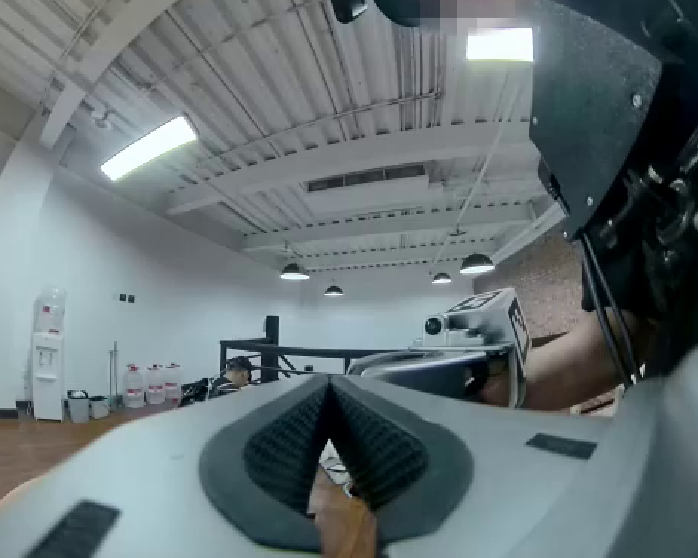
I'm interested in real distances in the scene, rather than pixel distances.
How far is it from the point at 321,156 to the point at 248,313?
609.4cm

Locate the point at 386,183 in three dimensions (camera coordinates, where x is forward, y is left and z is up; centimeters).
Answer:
(373.2, -68.7, 168.0)

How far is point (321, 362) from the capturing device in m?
9.102

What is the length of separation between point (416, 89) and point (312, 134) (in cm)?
173.6

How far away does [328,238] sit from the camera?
648.1cm

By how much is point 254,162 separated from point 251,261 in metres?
4.701

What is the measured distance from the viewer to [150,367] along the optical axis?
12.379ft

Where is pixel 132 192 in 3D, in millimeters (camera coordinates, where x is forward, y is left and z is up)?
(3314, 4557, 1777)

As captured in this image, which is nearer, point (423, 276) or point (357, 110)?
point (357, 110)

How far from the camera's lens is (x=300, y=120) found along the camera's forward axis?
2.882m

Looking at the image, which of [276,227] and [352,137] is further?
[276,227]

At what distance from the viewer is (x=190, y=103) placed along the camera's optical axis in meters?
2.173

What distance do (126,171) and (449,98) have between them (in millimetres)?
4714

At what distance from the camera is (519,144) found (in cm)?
281.0

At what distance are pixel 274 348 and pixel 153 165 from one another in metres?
4.274

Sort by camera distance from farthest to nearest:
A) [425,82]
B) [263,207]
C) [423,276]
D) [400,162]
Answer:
[423,276] > [263,207] > [400,162] > [425,82]

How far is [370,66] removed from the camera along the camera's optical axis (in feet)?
6.862

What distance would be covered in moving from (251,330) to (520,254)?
9796 millimetres

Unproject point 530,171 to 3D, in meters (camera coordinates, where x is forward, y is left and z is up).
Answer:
(3.948, -4.089, 2.284)

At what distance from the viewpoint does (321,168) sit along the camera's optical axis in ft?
10.986

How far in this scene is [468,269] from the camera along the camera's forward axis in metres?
5.297

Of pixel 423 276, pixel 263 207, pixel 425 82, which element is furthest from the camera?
pixel 423 276

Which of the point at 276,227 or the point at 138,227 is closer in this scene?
the point at 138,227
